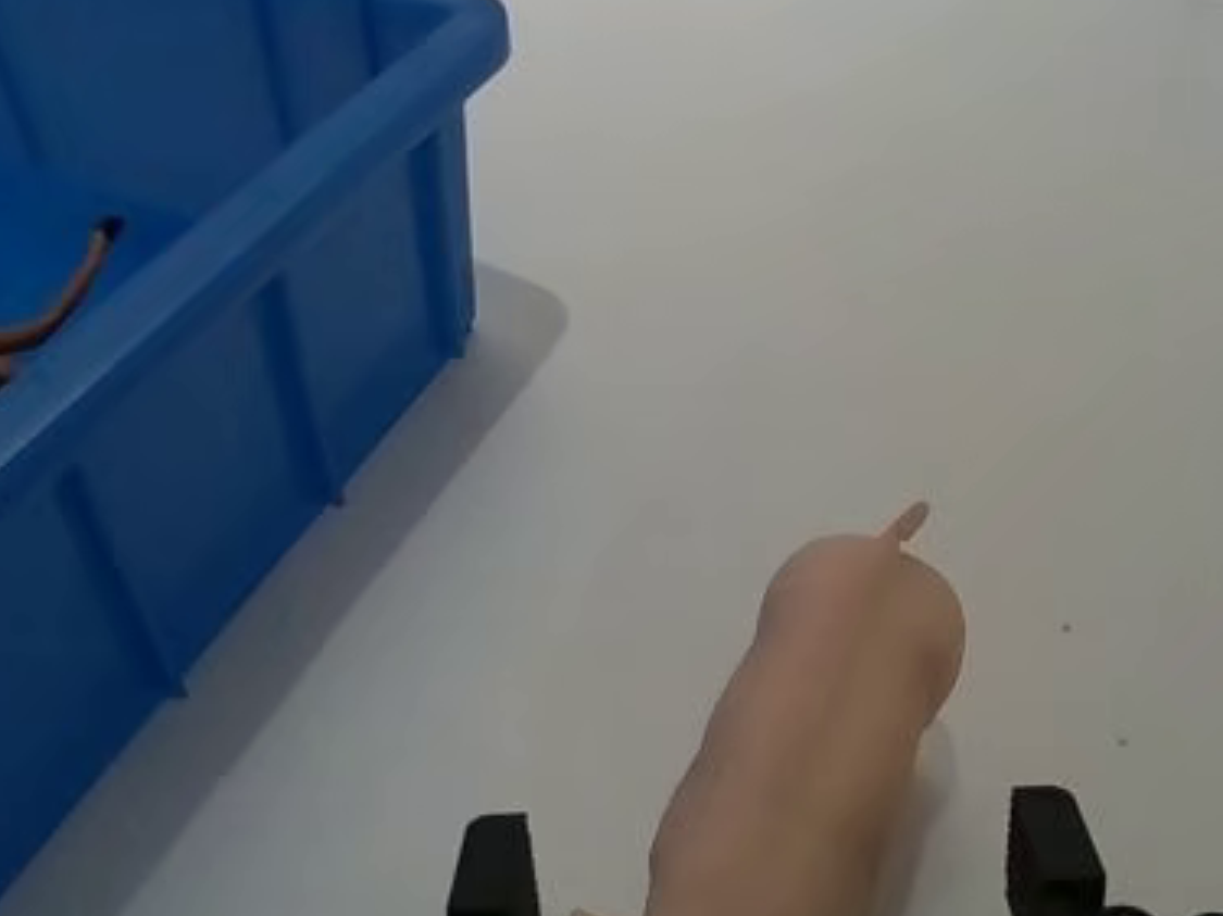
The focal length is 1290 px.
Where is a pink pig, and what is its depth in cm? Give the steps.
Position in the image: (820, 695)
Edges: (684, 775), (879, 893)
Apparent size = √((879 - 684)² + (893 - 775)²) = 228 px
Actual size ≈ 2.8 cm
Depth = focal length × actual size / apparent size = 1290 × 2.8 / 228 = 15.8 cm
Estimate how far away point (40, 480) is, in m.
0.15
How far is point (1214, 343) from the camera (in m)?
0.29
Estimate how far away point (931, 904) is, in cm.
19.4
